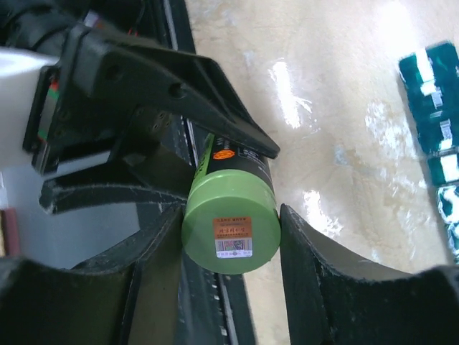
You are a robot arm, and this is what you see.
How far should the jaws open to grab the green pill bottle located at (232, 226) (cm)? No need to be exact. 5 centimeters
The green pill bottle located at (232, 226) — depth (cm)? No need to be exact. 13 centimeters
